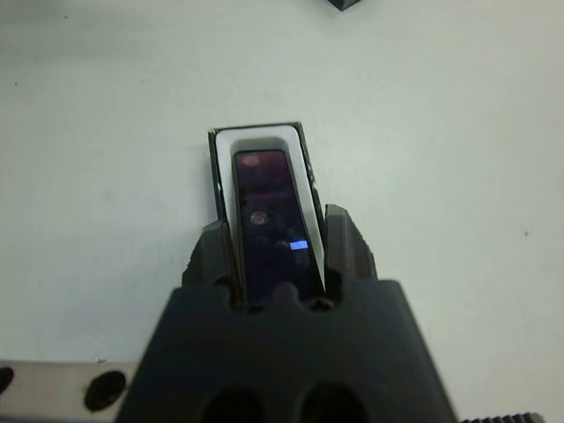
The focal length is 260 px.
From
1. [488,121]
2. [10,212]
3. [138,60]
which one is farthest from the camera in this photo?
[488,121]

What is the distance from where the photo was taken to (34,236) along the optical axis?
127 millimetres

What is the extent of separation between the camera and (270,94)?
6.62 inches

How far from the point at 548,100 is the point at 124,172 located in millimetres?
314

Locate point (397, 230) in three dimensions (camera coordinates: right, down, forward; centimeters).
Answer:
(6.3, 0.2, 15.5)

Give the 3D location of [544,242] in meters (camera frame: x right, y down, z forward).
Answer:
(0.164, 0.011, 0.167)

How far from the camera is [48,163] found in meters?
0.137

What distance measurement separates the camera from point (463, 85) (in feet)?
0.639

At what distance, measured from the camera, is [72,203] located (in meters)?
0.134

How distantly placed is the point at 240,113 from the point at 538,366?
0.753 feet

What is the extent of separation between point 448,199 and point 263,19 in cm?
17.8

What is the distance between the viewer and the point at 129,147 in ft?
0.479

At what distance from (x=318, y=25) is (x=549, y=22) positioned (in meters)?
0.244

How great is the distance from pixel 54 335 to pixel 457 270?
210mm

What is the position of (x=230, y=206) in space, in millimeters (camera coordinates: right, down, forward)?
(-27, -9, 116)

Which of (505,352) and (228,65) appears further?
(228,65)

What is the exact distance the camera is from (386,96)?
181 mm

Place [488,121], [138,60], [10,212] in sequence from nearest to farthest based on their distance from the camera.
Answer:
[10,212] < [138,60] < [488,121]

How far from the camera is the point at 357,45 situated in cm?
19.1

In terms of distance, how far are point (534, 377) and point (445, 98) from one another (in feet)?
0.609

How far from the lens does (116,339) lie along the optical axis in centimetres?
12.0

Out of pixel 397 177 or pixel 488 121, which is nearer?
pixel 397 177

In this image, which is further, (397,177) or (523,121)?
(523,121)
